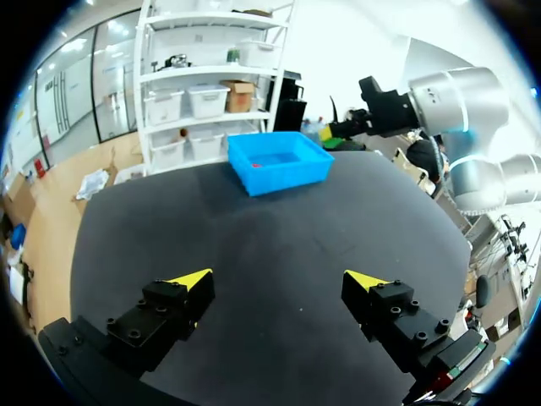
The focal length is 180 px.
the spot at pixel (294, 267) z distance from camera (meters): 0.274
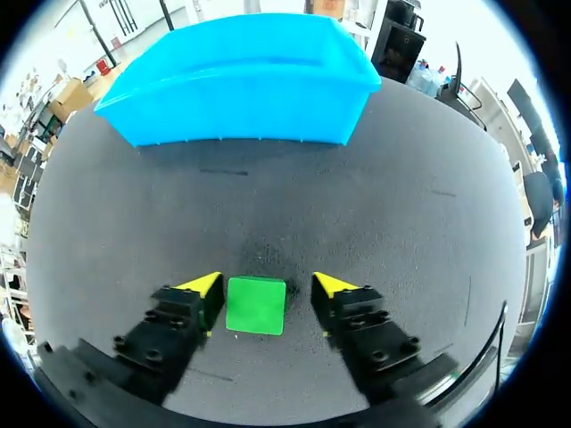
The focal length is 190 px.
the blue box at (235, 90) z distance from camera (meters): 0.099
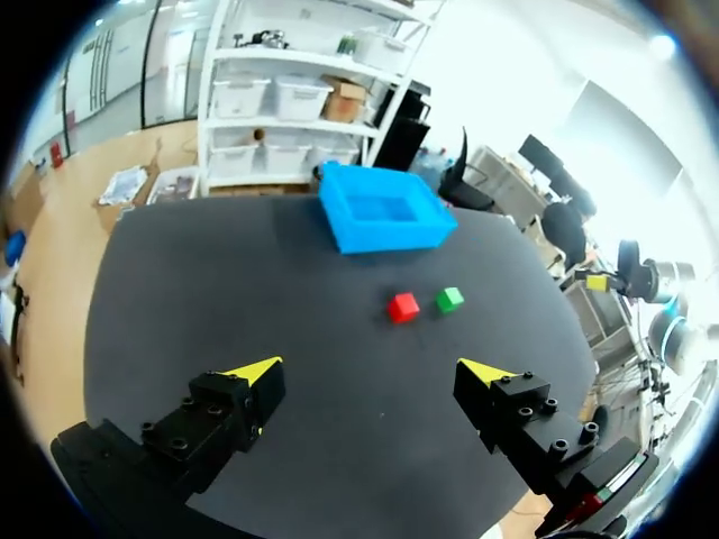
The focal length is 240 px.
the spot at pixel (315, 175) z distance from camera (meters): 1.335
